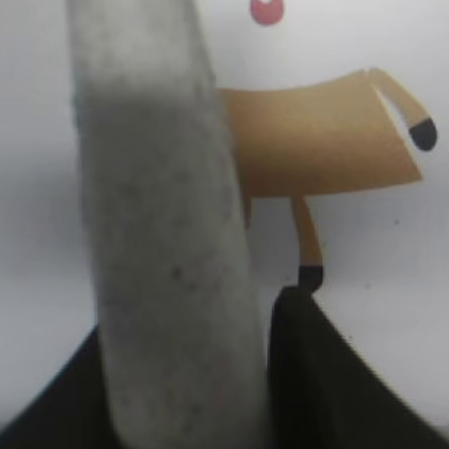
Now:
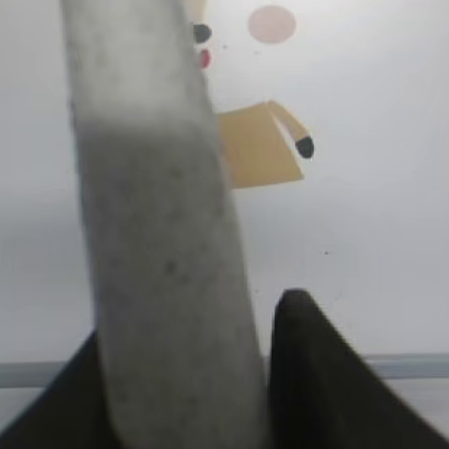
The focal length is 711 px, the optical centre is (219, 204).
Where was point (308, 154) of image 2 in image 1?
[429, 145]
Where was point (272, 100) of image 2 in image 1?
[375, 68]
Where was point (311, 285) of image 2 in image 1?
[430, 329]
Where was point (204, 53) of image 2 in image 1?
[275, 0]
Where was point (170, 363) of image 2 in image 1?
moved
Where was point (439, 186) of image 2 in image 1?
out of view
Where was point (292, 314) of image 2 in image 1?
on the gripper
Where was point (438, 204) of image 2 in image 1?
out of view
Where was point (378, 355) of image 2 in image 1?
out of view
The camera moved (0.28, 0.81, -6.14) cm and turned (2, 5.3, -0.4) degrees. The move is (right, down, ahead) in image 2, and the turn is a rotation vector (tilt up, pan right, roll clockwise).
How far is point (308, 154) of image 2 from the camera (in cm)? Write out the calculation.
In image 1: (429, 145)
Lens distortion: small
Without the rotation = (429, 145) rotated by (-2, -5.3, 0.4) degrees = (359, 172)
Shift in x = 359 - 308 = 51 px
Pixels from centre = 359 - 219 = 140 px
Depth = (focal length * move right - pixels from centre * move ahead) / shift = (711 * 0.28 - 140 * (-6.14)) / 51 = (199.08 - (-859.6)) / 51 = 1058.68 / 51 = 20.8 cm
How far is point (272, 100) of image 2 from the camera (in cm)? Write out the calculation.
In image 1: (375, 68)
Lens distortion: small
Without the rotation = (375, 68) rotated by (-2, -5.3, 0.4) degrees = (307, 96)
Shift in x = 307 - 272 = 35 px
Pixels from centre = 307 - 219 = 88 px
Depth = (focal length * move right - pixels from centre * move ahead) / shift = (711 * 0.28 - 88 * (-6.14)) / 35 = (199.08 - (-540.32)) / 35 = 739.4 / 35 = 21.1 cm
